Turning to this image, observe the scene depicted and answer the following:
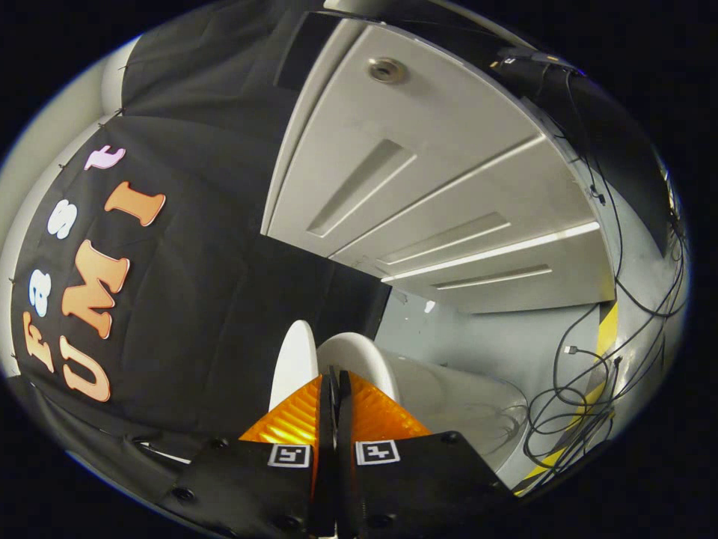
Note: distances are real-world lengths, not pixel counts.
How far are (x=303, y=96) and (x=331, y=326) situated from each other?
1.06 meters

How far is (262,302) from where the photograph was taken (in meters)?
0.94

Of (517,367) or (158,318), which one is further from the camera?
(158,318)

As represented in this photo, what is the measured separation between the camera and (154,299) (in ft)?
2.31

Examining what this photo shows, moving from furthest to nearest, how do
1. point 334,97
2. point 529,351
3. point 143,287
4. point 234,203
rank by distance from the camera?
point 234,203 > point 143,287 > point 529,351 > point 334,97

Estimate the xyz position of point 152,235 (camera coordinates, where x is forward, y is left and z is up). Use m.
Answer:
(0.716, 0.819, 0.171)

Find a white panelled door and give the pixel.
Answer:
[431, 187]

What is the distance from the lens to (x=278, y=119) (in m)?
0.98

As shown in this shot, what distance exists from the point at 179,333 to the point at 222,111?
124.3 cm

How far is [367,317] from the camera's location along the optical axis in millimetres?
1191

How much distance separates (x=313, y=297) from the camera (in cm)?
105.2

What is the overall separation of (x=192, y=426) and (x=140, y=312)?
0.66 m

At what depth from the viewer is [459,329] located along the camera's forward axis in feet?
1.88

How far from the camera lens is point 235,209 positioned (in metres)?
0.90

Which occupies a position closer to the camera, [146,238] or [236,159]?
[146,238]

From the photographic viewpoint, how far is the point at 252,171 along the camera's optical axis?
940 mm

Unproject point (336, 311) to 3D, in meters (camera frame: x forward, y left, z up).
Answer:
(1.106, 0.103, -0.218)

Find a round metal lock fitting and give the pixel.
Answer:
(387, 69)

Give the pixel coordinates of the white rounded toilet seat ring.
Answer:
[364, 358]

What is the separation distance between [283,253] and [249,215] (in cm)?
23.9
